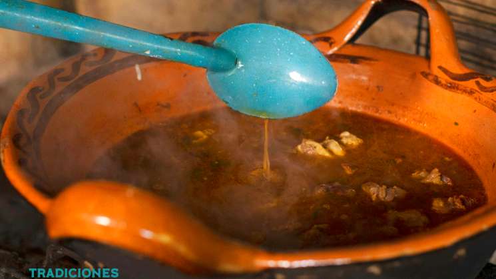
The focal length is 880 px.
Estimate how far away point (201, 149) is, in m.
0.786
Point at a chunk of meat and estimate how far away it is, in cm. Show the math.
Pixel: (451, 204)
Endpoints: (432, 206), (475, 201)
Size in the image = √((475 - 432)² + (206 - 201)²) = 43 px
Physical size ≈ 3.5 cm
Depth = focal length × physical size / size in the image = 880 × 3.5 / 43 = 71.6 cm
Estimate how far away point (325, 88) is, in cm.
75.7
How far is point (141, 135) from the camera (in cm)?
80.5
